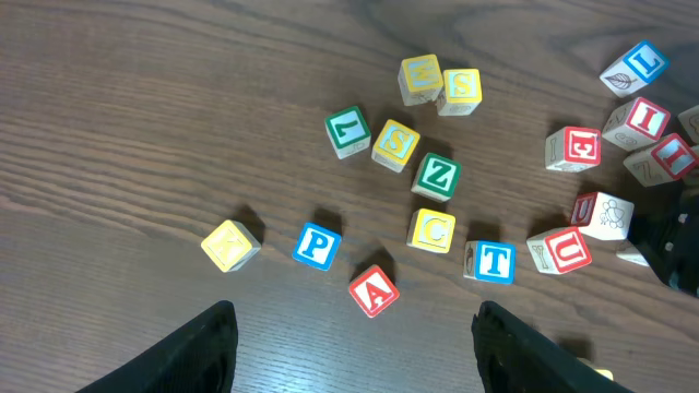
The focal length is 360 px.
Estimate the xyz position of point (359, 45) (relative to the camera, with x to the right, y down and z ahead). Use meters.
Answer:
(0.007, -0.144, 0.337)

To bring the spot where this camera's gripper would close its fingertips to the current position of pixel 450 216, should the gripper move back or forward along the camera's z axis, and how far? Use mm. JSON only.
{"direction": "forward", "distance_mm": 185}

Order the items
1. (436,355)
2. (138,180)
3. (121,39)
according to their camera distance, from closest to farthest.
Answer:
(436,355), (138,180), (121,39)

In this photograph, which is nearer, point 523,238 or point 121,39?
point 523,238

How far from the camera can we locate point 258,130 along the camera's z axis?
323mm

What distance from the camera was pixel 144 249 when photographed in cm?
30.6

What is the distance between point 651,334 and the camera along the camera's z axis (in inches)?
11.64

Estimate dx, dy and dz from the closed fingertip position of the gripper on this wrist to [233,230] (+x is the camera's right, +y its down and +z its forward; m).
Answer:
(-0.092, -0.007, 0.183)

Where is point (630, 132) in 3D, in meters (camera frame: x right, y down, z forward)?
(0.235, -0.054, 0.296)

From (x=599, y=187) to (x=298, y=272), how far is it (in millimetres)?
277

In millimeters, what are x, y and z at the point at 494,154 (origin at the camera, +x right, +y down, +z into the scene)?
(128, -38, 320)

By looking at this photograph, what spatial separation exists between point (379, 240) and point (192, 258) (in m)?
0.162

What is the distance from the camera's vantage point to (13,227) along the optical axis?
0.309 meters

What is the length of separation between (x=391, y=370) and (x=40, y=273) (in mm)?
311

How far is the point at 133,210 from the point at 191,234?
5.7 centimetres

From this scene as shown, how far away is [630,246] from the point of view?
0.304m

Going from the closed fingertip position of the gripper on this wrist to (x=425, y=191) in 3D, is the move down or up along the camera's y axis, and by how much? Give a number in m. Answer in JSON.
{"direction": "up", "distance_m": 0.038}

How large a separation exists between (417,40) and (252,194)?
8.33 inches

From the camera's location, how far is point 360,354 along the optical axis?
0.962 feet

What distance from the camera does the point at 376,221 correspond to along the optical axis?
12.23 inches

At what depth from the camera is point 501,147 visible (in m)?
0.321

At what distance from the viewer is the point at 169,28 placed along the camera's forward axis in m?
0.340

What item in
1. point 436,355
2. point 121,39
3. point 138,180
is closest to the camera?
point 436,355

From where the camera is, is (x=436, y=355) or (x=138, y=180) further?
(x=138, y=180)

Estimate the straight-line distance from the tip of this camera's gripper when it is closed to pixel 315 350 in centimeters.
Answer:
22.2

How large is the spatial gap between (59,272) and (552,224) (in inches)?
16.96
